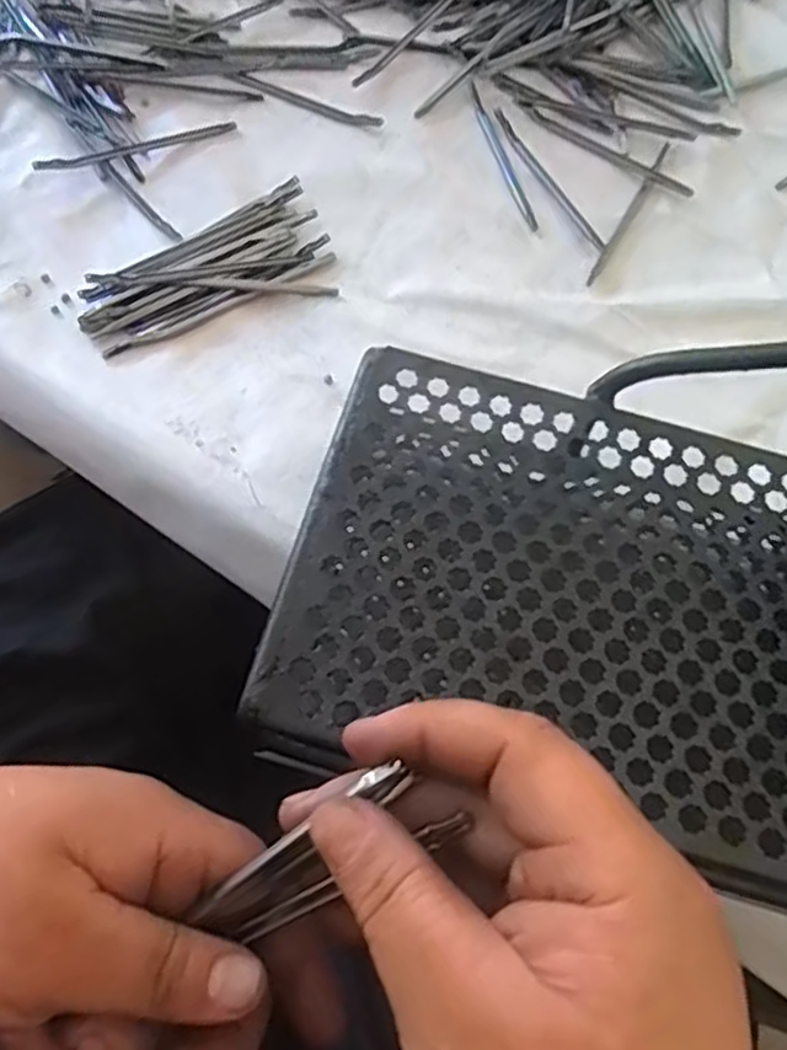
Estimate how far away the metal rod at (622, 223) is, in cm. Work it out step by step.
Endpoints: (669, 147), (586, 285)
Actual size ≈ 9.3 cm
Apparent size = √((669 − 586)² + (285 − 147)²) = 161 px
Focal length ≈ 800 px
Depth = focal length × actual size ÷ apparent size = 800 × 9.3 ÷ 161 = 46.2 cm
